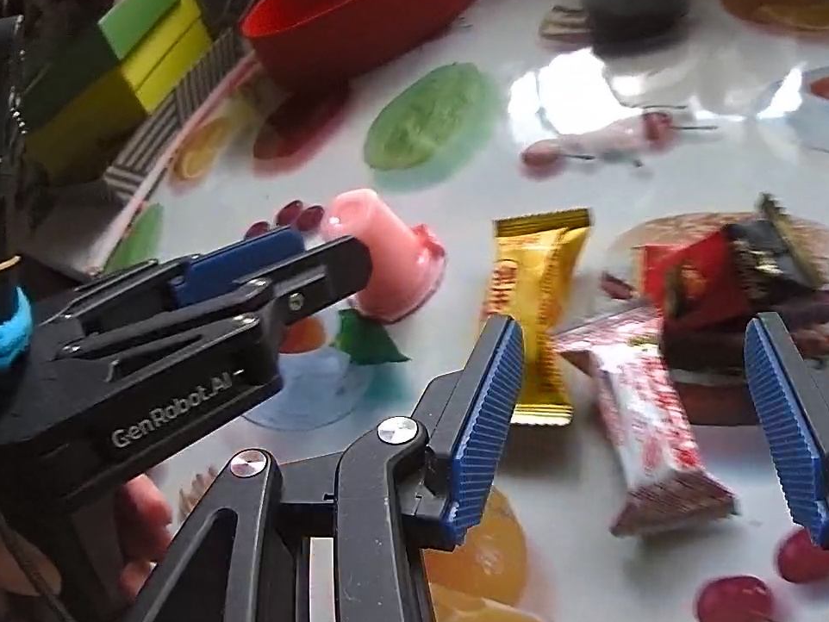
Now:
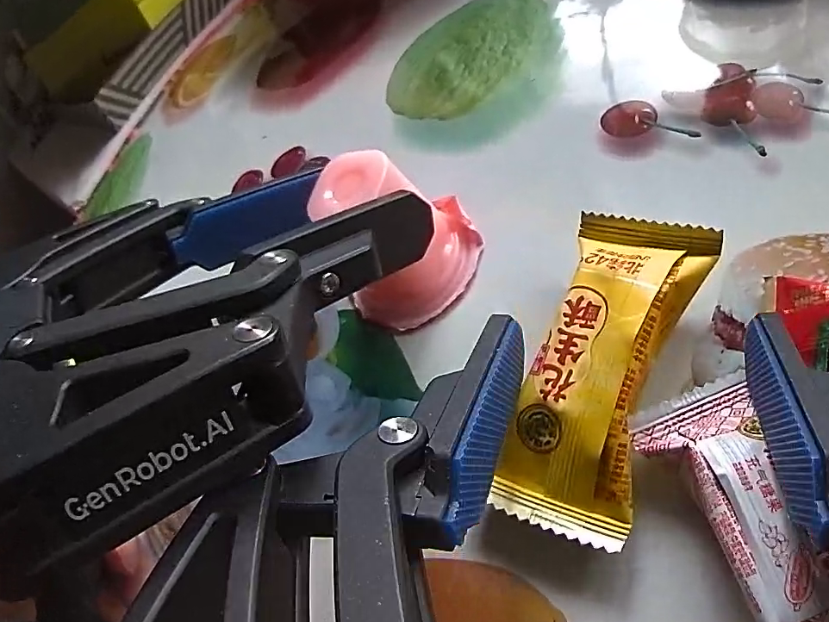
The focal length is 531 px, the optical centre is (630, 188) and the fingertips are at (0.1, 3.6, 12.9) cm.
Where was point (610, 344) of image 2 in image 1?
[526, 285]
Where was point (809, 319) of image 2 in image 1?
[662, 269]
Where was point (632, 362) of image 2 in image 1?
[539, 299]
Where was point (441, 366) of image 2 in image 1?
[434, 360]
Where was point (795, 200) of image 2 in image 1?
[666, 194]
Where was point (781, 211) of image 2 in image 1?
[654, 203]
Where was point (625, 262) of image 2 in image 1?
[533, 240]
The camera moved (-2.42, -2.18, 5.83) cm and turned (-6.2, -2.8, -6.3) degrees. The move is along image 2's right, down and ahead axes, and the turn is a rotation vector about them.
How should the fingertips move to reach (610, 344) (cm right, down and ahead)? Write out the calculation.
Same point in image 1: (526, 285)
Lens distortion: small
With the camera's turn undone = (526, 285) rotated by (6.2, 2.8, 6.3) degrees = (547, 216)
Shift in y = 216 − 344 = -128 px
Pixels from centre = 216 − 188 = 28 px
Depth = (focal length × move down − pixels from centre × move ahead) ÷ shift = (531 × (-2.18) − 28 × 5.83) ÷ (-128) = (-1157.58 − 163.24) ÷ (-128) = -1320.82 ÷ (-128) = 10.3 cm
Right of the camera = (x − centre x) × depth ÷ focal length = (610 − 630) × 10.3 ÷ 531 = -0.4 cm
Down from the camera = (y − centre y) × depth ÷ focal length = (344 − 188) × 10.3 ÷ 531 = 3.0 cm
Offset = (right, down, depth) − fingertips = (-0.4, 3.0, 10.3) − (0.1, 3.6, 12.9) = (-0.5, -0.6, -2.6) cm
Between the fingers? maybe
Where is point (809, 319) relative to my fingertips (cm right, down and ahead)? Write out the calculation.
Same point in image 1: (662, 269)
Lens distortion: too large to triangulate
Depth by eye ≈ 11.8 cm
Right of the camera ≈ 4.2 cm
Down from the camera ≈ 3.1 cm
Offset = (right, down, depth) − fingertips = (4.2, 3.1, 11.8) − (0.1, 3.6, 12.9) = (4.1, -0.5, -1.1) cm
Between the fingers? maybe
